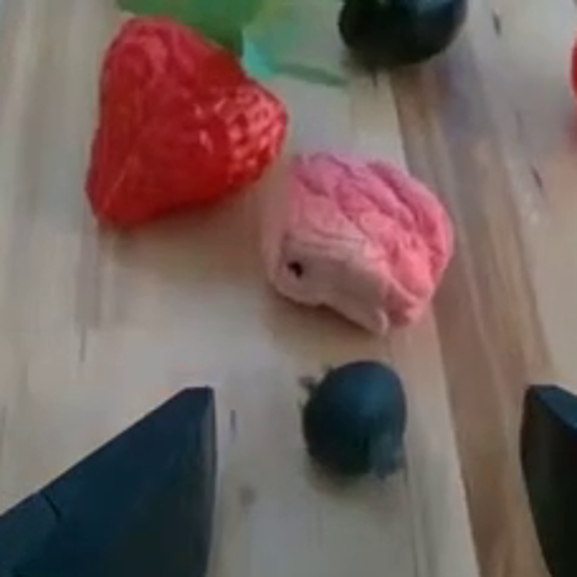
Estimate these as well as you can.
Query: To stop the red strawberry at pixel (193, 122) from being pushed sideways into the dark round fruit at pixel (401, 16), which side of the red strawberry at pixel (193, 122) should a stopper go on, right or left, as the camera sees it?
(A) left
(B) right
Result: B
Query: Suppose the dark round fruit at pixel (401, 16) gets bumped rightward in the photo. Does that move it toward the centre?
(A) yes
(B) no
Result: B
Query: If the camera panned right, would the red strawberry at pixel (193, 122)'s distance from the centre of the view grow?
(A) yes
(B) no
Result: A
